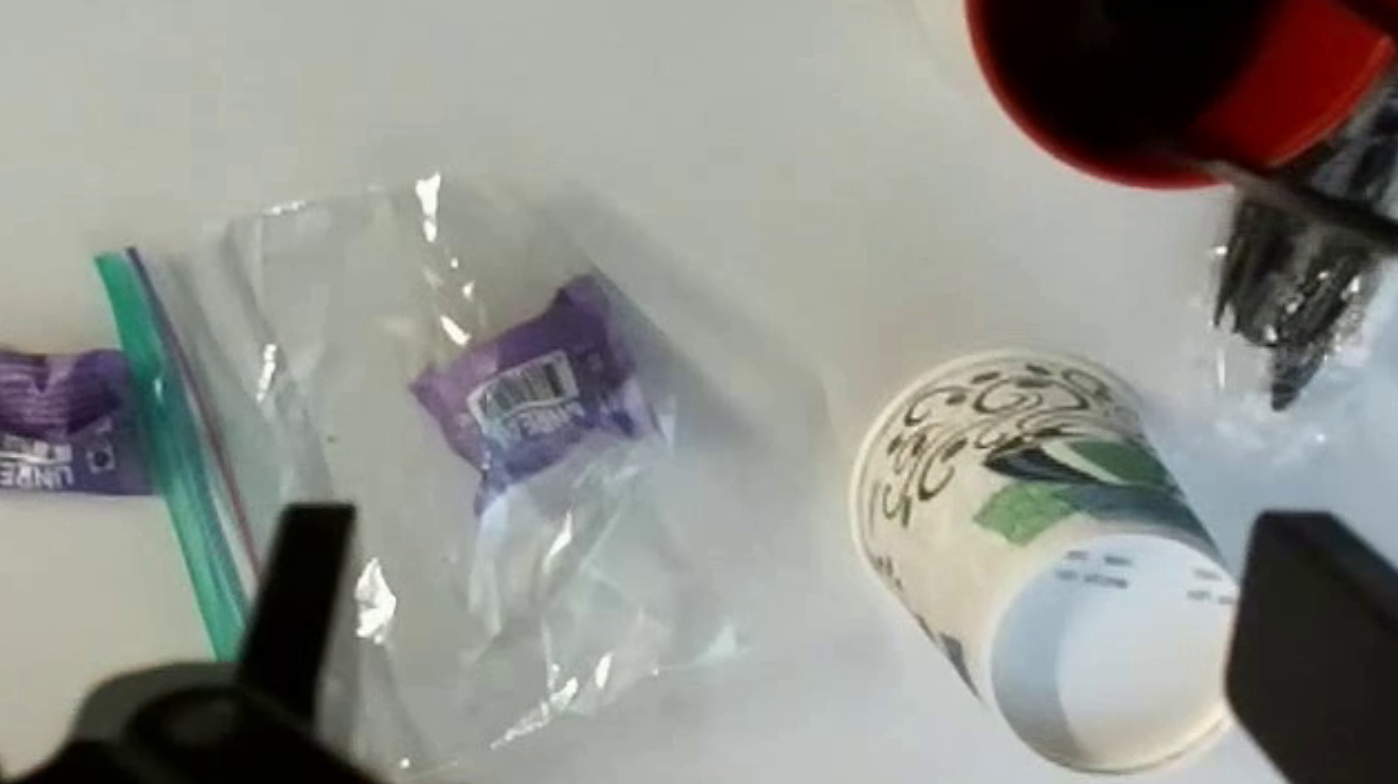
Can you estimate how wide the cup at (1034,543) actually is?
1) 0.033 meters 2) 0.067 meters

2) 0.067 meters

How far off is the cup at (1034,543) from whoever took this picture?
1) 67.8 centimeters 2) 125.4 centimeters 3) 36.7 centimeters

3) 36.7 centimeters

